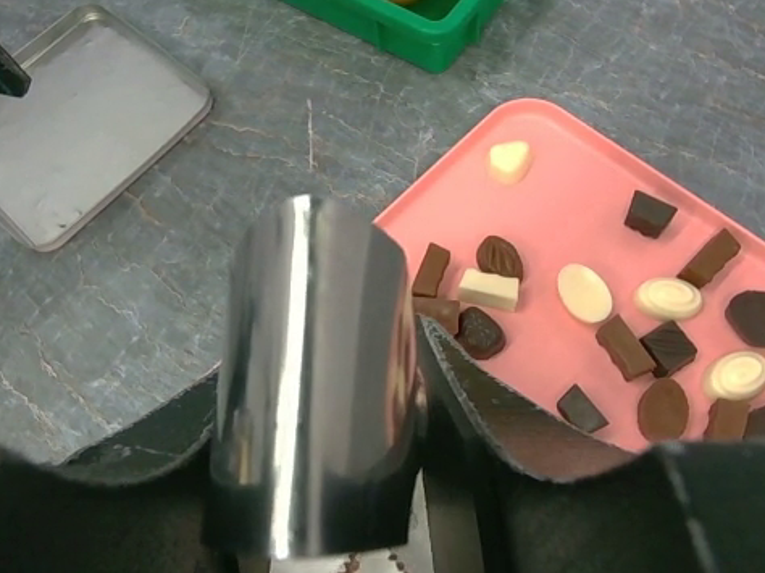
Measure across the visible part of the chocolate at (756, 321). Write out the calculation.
Actual size ≈ 3.2 cm
Opposite edges: (756, 291), (756, 346)
Apparent size = 346 - 291 = 55 px
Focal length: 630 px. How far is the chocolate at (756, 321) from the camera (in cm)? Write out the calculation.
Distance from the camera = focal length · actual size / apparent size = 630 · 3.2 / 55 = 36.7 cm
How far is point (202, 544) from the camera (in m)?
0.067
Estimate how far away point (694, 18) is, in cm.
47.9
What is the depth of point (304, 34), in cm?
52.4
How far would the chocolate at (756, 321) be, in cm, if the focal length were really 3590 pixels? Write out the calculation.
Distance from the camera = focal length · actual size / apparent size = 3590 · 3.2 / 55 = 208.9 cm
